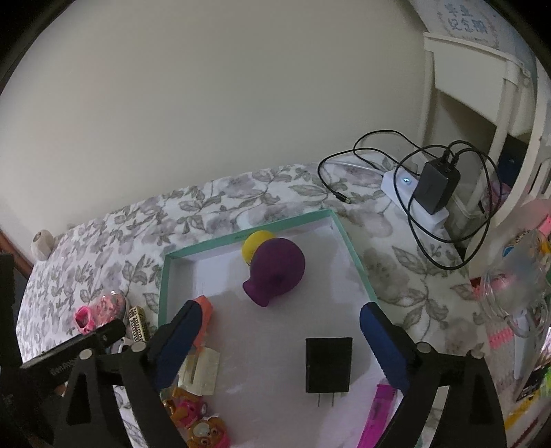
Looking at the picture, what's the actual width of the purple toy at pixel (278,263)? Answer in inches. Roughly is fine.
3 in.
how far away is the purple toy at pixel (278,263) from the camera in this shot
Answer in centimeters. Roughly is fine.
20 cm.
